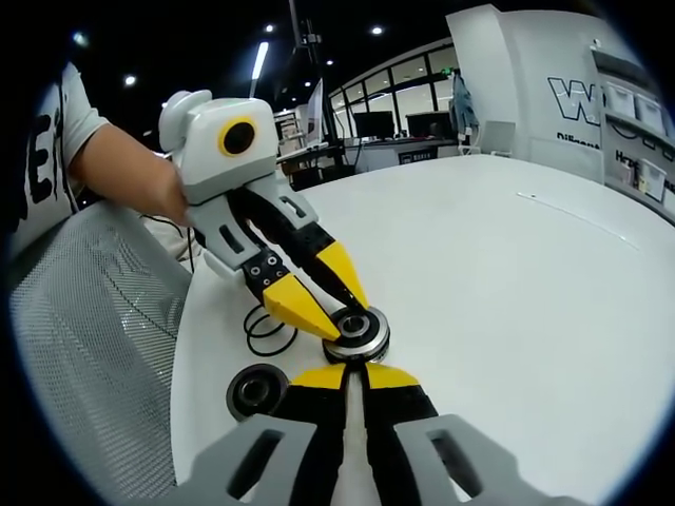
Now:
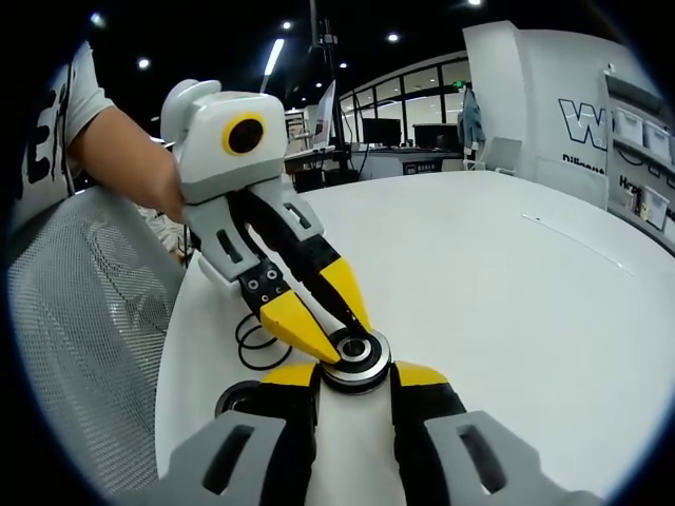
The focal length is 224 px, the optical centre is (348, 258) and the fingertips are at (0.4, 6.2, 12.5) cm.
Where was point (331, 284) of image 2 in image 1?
[328, 265]
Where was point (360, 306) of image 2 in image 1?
[356, 284]
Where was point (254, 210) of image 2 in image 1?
[253, 206]
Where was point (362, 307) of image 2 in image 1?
[358, 285]
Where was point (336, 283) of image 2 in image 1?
[333, 264]
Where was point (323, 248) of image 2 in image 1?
[318, 234]
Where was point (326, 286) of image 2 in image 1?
[323, 267]
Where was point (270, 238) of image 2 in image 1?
[269, 231]
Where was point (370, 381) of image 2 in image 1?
[369, 355]
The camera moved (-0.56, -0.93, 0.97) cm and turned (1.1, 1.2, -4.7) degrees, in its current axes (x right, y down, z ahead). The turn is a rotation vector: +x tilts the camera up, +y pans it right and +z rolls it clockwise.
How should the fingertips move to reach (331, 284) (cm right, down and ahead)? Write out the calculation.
Same point in image 1: (328, 265)
Lens distortion: small
Without the rotation = (328, 265) rotated by (-1.1, -1.2, 4.7) degrees = (323, 267)
Shift in y = 267 - 284 = -17 px
Pixels from centre = 267 - 258 = 9 px
Depth = (focal length × move down - pixels from centre × move ahead) / shift = (224 × (-0.93) - 9 × 0.97) / (-17) = (-208.32 - 8.73) / (-17) = -217.05 / (-17) = 12.8 cm
Right of the camera = (x - centre x) × depth / focal length = (331 - 348) × 12.8 / 224 = -1.0 cm
Down from the camera = (y - centre y) × depth / focal length = (284 - 258) × 12.8 / 224 = 1.5 cm
From the fingertips = (right, down, depth) - fingertips = (-1.0, 1.5, 12.8) - (0.4, 6.2, 12.5) = (-1.4, -4.7, 0.3) cm
Between the fingers? no
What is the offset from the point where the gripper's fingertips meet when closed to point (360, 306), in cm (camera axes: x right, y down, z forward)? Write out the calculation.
Same point in image 1: (356, 284)
Lens distortion: small
Without the rotation = (356, 284) rotated by (-1.1, -1.2, 4.7) degrees = (349, 289)
Shift in y = 289 - 306 = -17 px
Pixels from centre = 289 - 258 = 31 px
Depth = (focal length × move down - pixels from centre × move ahead) / shift = (224 × (-0.93) - 31 × 0.97) / (-17) = (-208.32 - 30.07) / (-17) = -238.39 / (-17) = 14.0 cm
Right of the camera = (x - centre x) × depth / focal length = (360 - 348) × 14.0 / 224 = 0.8 cm
Down from the camera = (y - centre y) × depth / focal length = (306 - 258) × 14.0 / 224 = 3.0 cm
From the fingertips = (right, down, depth) - fingertips = (0.8, 3.0, 14.0) - (0.4, 6.2, 12.5) = (0.4, -3.2, 1.5) cm
Between the fingers? no
